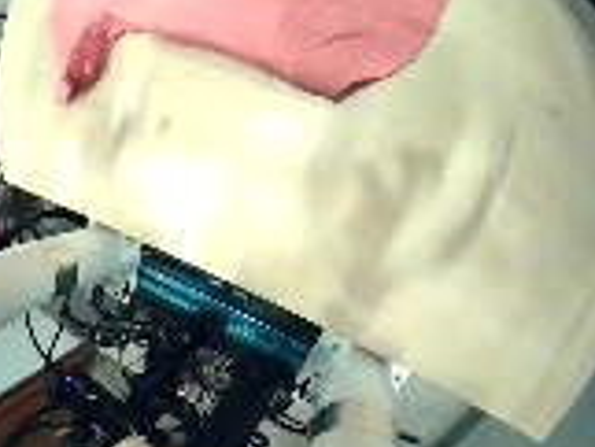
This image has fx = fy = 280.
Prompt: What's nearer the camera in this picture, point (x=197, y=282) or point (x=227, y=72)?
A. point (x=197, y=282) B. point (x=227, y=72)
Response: B. point (x=227, y=72)

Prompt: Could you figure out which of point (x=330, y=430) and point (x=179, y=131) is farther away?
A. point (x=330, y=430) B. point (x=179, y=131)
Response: B. point (x=179, y=131)

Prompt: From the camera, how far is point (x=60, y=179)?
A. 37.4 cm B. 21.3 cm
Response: A. 37.4 cm

